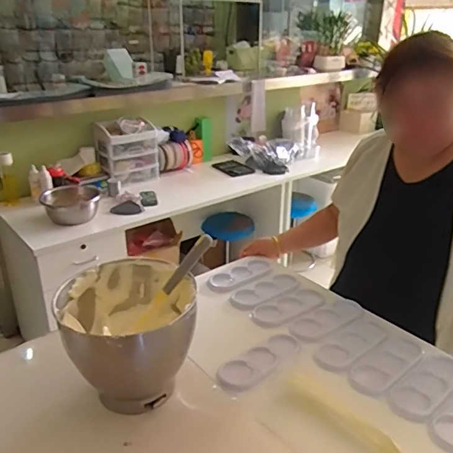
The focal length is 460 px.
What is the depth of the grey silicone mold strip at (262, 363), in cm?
95.6
